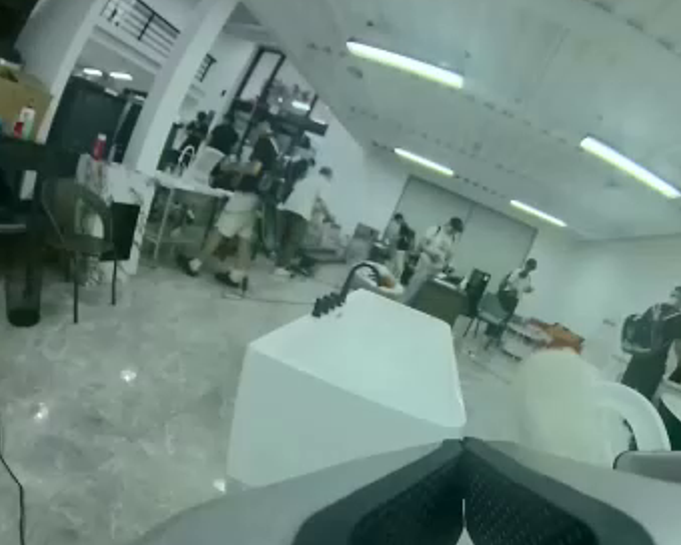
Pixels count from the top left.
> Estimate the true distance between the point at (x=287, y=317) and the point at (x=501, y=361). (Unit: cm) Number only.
285
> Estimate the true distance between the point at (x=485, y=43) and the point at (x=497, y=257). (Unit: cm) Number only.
380
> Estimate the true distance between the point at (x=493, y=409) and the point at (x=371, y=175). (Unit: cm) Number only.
467
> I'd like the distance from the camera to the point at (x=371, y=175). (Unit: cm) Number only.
572
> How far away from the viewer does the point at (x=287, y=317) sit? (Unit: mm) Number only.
2877
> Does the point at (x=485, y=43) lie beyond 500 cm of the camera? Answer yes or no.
No
